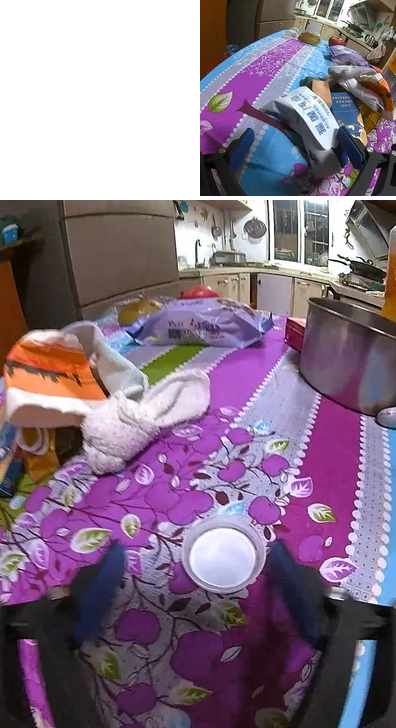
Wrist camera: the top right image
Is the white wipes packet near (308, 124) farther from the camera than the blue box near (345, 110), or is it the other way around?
The blue box.
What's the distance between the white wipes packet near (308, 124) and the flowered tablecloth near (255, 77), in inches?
5.8 in.
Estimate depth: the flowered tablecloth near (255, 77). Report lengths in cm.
18.5 cm.
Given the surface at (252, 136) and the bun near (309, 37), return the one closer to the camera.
The surface at (252, 136).
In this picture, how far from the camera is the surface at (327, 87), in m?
0.163 m.
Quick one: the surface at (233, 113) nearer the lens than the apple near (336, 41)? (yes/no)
Yes.
